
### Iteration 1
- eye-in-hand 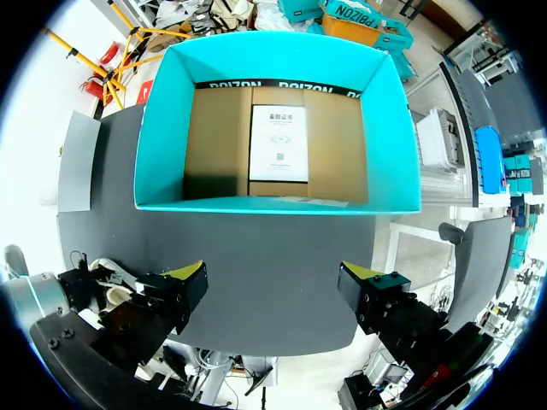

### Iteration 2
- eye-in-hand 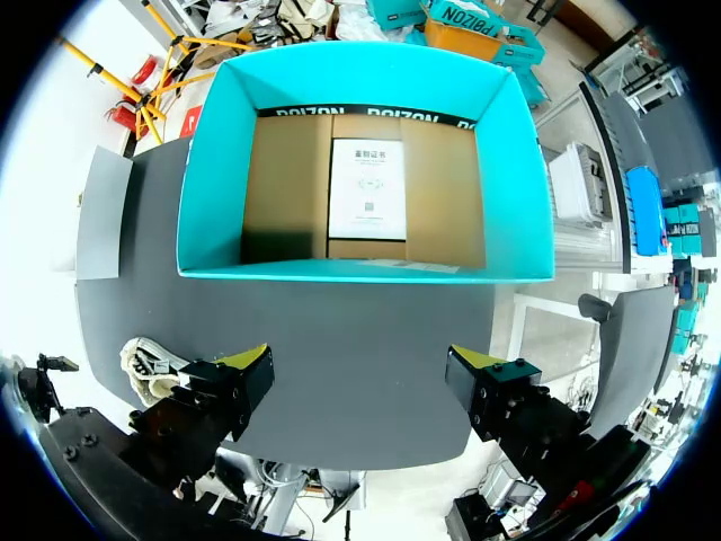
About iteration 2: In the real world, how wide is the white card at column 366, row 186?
Approximately 11.3 centimetres.
